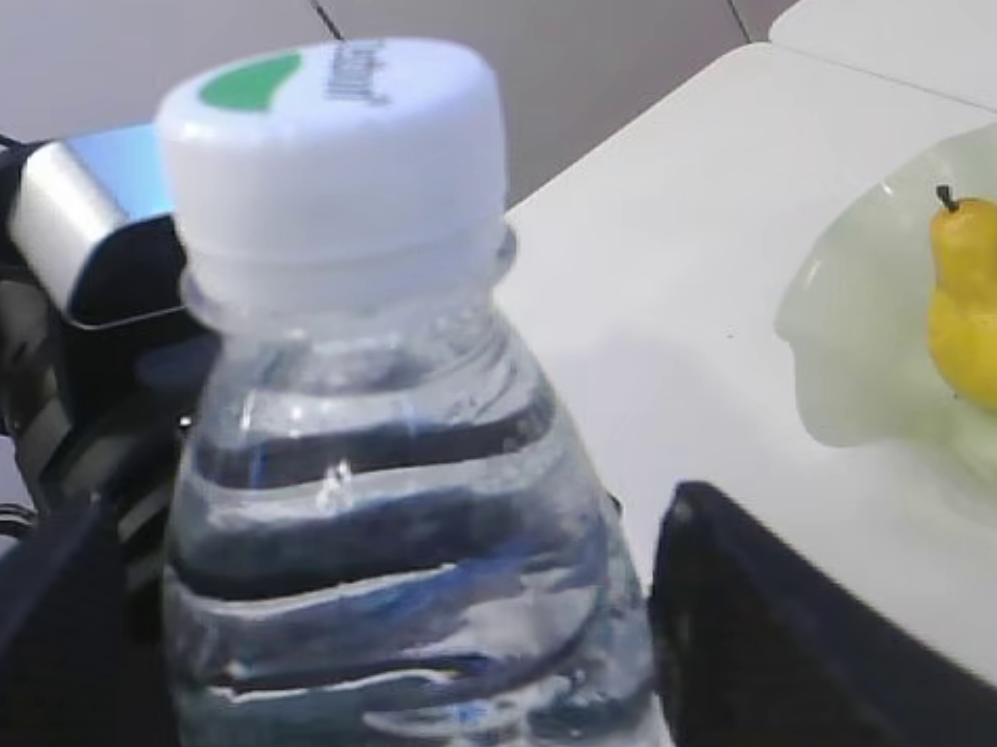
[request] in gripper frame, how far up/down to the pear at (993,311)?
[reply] down by 9.7cm
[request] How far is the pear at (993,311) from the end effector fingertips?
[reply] about 36.8cm
